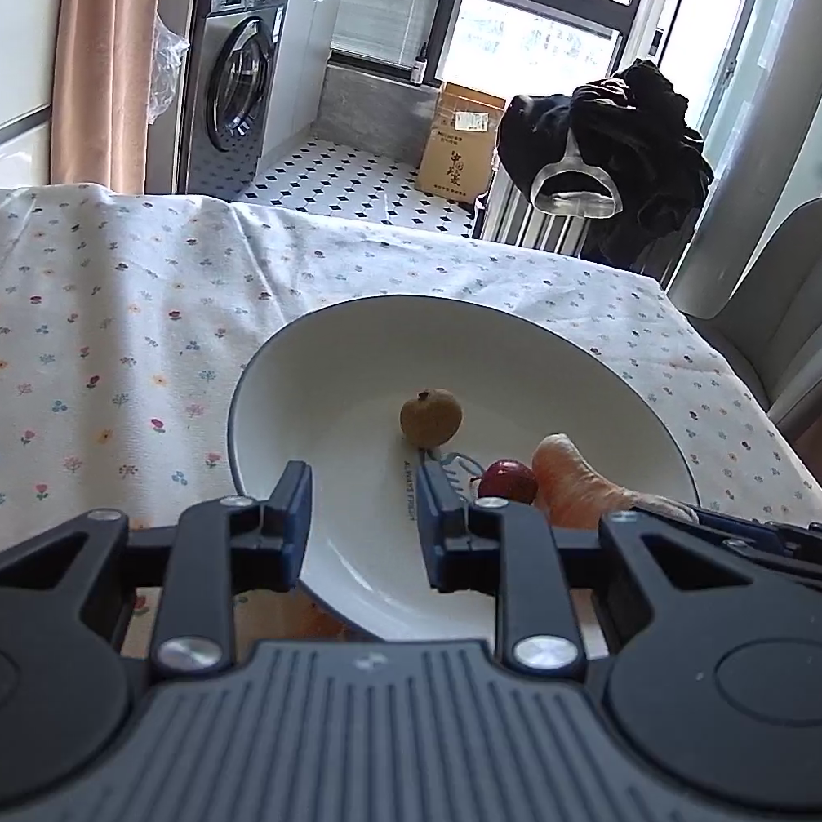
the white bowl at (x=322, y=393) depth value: 271 mm
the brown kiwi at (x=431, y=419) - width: 28 mm
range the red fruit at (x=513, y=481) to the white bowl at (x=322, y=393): 92 mm
